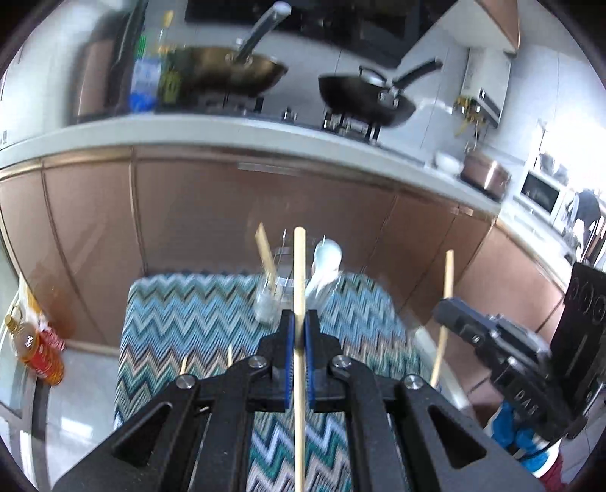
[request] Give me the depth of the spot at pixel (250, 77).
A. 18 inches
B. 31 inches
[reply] A
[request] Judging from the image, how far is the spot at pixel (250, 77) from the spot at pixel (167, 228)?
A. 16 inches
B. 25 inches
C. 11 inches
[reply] A
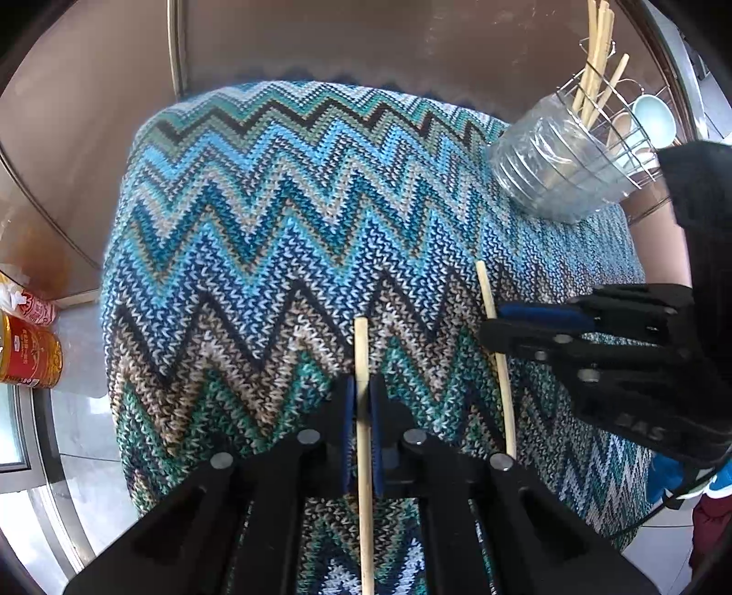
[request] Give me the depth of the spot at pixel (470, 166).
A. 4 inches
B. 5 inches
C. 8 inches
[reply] C
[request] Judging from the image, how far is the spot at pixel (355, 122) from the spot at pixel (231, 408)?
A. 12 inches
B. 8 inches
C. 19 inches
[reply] B
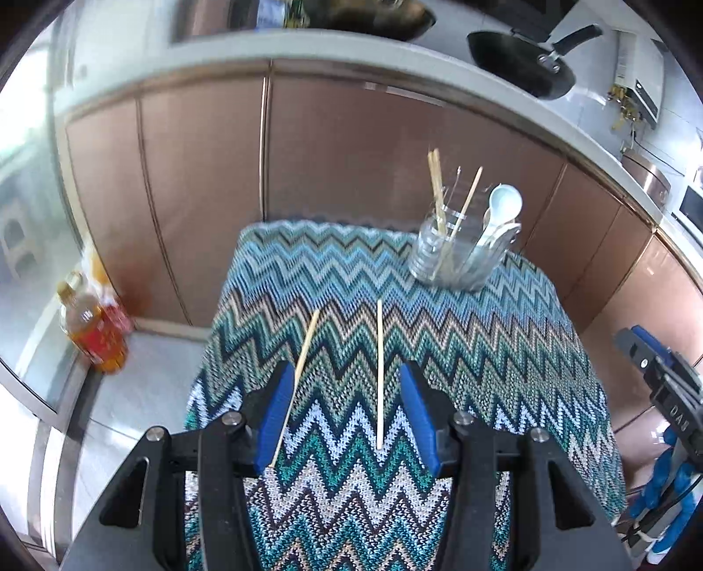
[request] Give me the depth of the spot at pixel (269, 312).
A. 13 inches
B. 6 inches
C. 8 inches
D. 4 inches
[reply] A
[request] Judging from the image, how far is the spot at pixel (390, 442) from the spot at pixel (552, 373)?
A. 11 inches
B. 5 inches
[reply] A
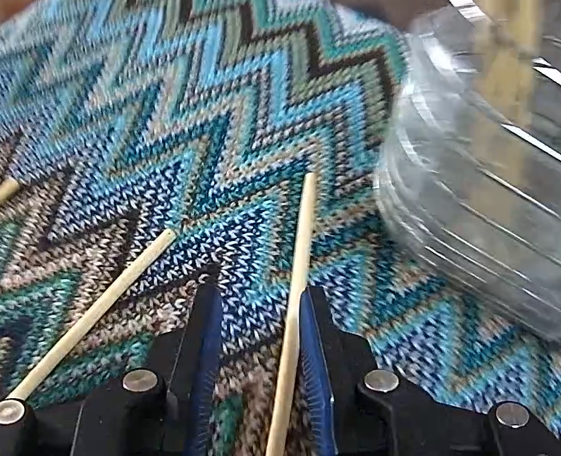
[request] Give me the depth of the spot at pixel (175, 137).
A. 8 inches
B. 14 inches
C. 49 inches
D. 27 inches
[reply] A
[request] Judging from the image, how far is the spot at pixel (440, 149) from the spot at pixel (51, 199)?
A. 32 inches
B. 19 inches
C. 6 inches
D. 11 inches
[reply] C
